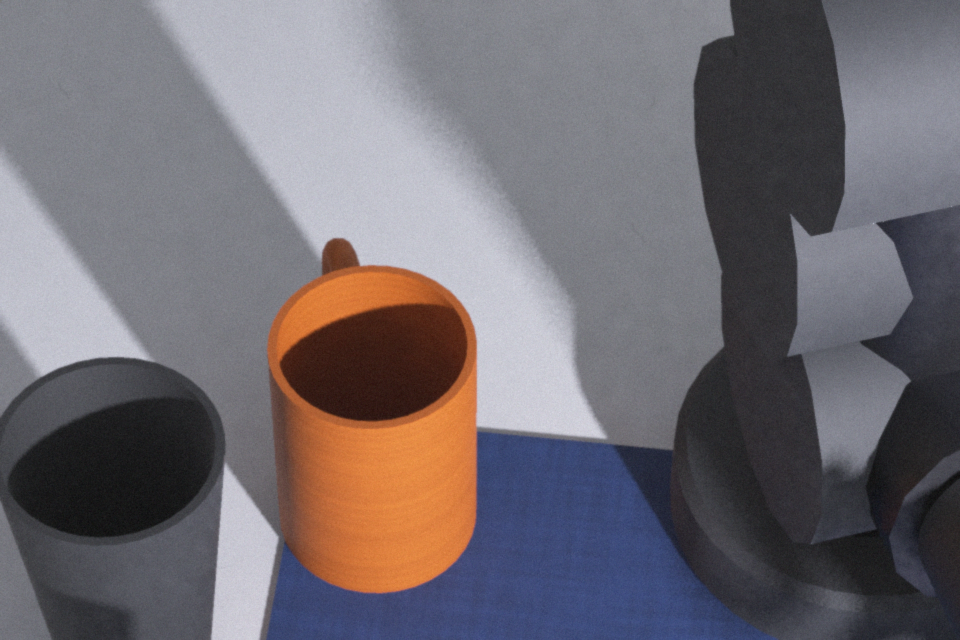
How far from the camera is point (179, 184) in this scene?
1220 millimetres

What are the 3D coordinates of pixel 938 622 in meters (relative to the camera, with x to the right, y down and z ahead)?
(0.148, 0.098, 1.073)

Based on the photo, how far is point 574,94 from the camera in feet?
4.097

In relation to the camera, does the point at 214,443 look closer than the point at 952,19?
No

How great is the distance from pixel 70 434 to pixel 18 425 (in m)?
0.027

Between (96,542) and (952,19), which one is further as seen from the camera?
(96,542)

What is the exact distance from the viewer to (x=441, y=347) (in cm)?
109.0

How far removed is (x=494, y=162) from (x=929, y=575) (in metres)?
0.309

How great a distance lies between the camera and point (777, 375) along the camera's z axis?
1.017 meters

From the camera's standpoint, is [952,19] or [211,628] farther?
[211,628]

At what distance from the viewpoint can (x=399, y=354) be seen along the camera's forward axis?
110.6 centimetres

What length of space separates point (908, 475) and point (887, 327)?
0.044m

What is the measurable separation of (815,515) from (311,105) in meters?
0.321

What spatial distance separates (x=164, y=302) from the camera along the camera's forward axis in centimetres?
118.5

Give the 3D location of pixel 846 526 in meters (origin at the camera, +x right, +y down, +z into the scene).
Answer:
(0.112, 0.063, 1.015)

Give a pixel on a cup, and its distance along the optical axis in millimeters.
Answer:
[116,482], 1070 millimeters

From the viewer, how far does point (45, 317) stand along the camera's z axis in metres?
1.180

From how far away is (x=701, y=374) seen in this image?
1.121 metres
